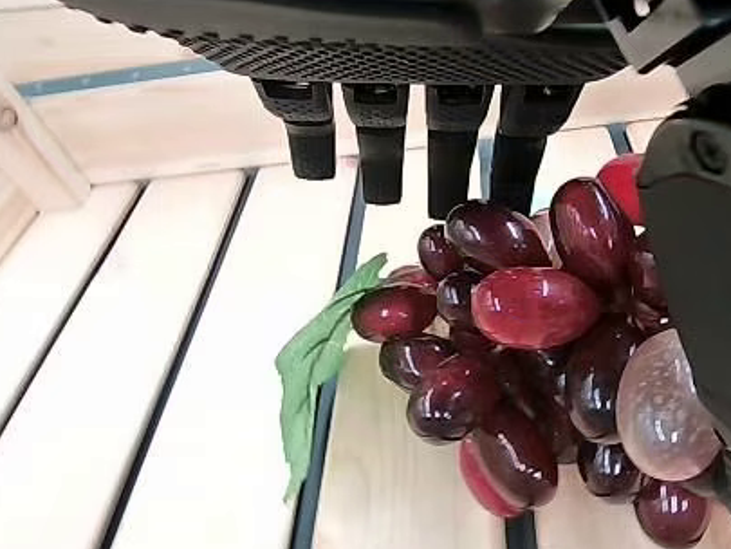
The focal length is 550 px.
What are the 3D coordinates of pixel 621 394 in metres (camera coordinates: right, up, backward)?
(0.055, -0.026, -0.117)

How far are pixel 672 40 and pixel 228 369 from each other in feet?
0.665

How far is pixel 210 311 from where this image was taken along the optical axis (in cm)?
25.0

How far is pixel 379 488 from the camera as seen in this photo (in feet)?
0.602

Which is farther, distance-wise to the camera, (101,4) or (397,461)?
(397,461)

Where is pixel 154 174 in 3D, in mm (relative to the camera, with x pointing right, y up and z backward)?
(-123, 60, -329)

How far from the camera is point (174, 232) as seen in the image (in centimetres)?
29.2

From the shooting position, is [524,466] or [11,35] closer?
[524,466]

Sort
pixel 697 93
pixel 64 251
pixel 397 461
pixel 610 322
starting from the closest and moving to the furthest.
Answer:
1. pixel 697 93
2. pixel 610 322
3. pixel 397 461
4. pixel 64 251

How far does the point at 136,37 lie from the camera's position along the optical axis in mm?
299

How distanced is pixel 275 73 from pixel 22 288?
26.4cm

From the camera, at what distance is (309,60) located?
77 millimetres

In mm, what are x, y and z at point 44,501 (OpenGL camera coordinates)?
(-114, -80, -209)

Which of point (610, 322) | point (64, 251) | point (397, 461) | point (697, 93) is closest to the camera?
point (697, 93)

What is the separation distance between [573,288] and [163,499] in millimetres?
155

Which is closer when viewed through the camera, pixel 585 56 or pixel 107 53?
pixel 585 56

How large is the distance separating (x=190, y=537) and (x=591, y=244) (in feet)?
0.509

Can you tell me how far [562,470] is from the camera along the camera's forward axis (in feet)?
0.532

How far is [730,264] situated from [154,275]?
25.5cm

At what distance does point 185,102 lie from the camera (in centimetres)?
32.3

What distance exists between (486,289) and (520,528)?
0.250 ft

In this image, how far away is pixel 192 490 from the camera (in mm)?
198

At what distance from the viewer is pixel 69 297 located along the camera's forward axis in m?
0.280
